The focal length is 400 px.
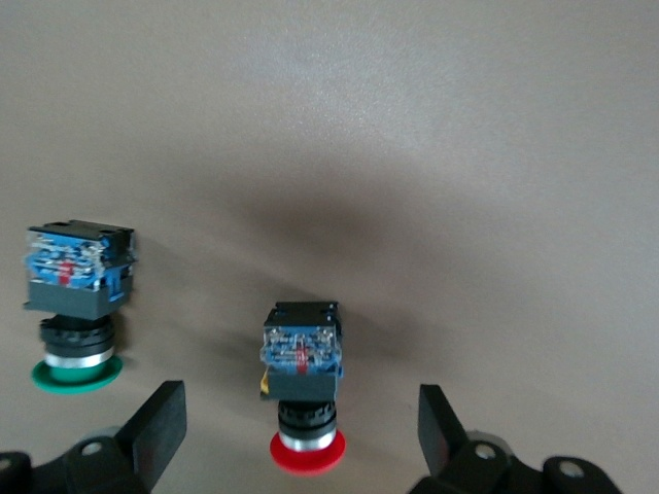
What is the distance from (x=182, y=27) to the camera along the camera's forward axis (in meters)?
0.17

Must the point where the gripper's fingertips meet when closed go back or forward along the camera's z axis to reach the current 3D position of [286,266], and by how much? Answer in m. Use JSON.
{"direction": "forward", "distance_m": 0.035}

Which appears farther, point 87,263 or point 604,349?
point 604,349

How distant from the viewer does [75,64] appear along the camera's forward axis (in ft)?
0.59

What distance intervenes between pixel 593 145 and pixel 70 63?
238 mm

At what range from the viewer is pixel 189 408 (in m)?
0.22

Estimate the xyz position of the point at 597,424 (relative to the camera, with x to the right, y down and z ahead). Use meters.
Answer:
(0.143, 0.095, 0.212)

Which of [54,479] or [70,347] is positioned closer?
[54,479]

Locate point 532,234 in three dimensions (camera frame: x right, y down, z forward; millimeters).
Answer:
(95, -7, 188)

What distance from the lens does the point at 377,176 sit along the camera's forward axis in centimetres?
18.5

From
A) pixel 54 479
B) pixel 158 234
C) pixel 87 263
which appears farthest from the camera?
pixel 158 234

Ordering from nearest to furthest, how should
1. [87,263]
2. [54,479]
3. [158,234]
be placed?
[54,479] < [87,263] < [158,234]

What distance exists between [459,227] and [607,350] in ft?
0.33

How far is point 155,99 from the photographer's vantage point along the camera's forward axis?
0.595 ft

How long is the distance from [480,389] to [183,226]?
0.574ft

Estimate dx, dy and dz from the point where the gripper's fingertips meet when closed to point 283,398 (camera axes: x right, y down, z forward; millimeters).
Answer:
(-12, 10, 21)

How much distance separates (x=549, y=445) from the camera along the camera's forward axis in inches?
8.54

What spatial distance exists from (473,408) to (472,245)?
9.1 centimetres

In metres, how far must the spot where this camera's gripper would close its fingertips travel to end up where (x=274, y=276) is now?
0.06

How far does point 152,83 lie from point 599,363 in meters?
0.26

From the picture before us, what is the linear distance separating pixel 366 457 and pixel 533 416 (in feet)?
0.31

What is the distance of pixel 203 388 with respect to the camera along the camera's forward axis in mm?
220

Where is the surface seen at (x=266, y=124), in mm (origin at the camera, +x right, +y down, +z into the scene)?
(-30, -57, 181)

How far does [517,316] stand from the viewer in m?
0.20

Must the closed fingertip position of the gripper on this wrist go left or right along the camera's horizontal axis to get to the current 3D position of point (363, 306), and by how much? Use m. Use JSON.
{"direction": "right", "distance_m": 0.027}

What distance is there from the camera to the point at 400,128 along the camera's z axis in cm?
17.9
